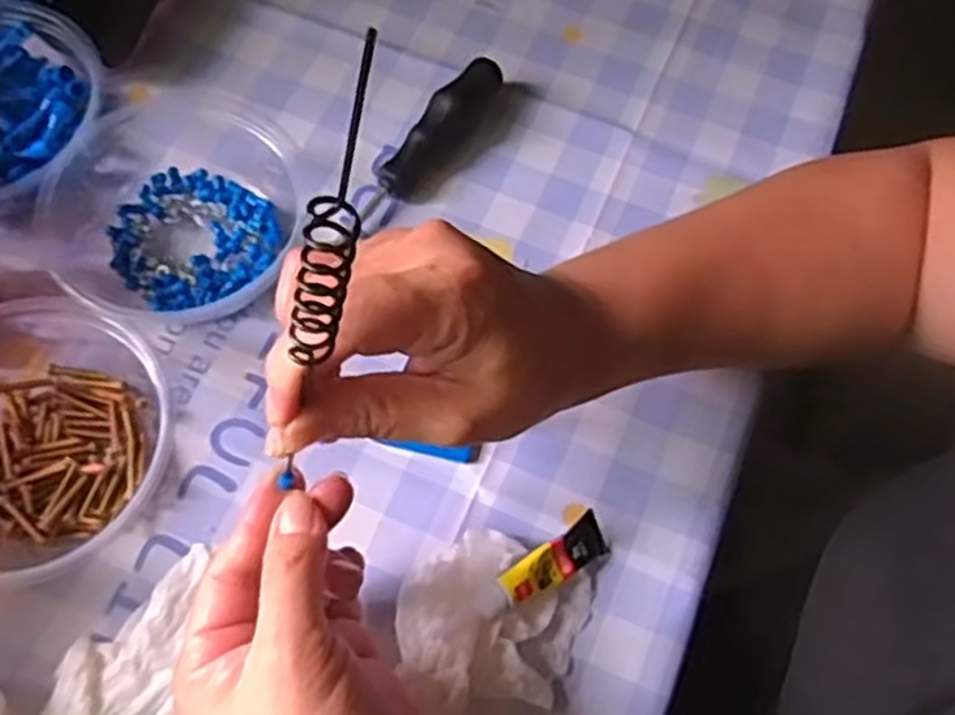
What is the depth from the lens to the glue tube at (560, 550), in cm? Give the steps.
Edge pixels: (508, 597), (600, 528)
True span parallel to the image plane ~ 4.7 cm
Apparent span = sqrt((600 - 508)**2 + (597 - 528)**2) = 115 px
Focal length ~ 880 px
Depth = focal length * true span / apparent span = 880 * 4.7 / 115 = 36.0 cm
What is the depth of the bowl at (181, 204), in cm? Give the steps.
Edge pixels: (33, 216), (298, 216)
True span parallel to the image plane ~ 12.8 cm
Apparent span = 298 - 33 = 265 px
Depth = focal length * true span / apparent span = 880 * 12.8 / 265 = 42.5 cm
